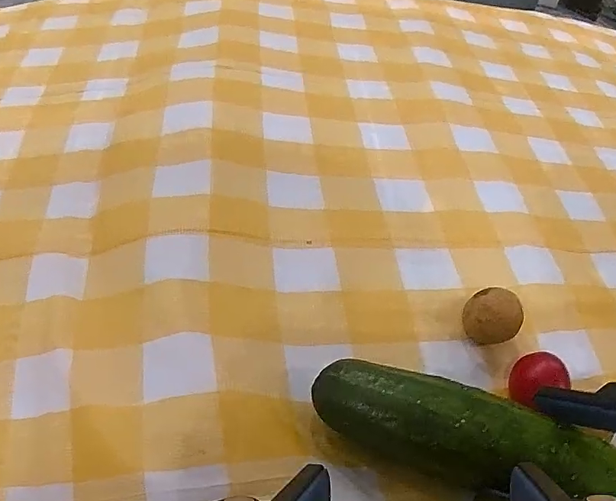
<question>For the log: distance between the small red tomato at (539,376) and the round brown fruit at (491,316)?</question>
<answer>~1.5in</answer>
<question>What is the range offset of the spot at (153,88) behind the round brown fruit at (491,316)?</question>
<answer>~4.5in</answer>
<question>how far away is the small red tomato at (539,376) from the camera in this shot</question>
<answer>~8.9in</answer>
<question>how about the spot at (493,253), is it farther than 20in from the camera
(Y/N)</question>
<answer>N</answer>
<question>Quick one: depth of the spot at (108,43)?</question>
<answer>~16.3in</answer>
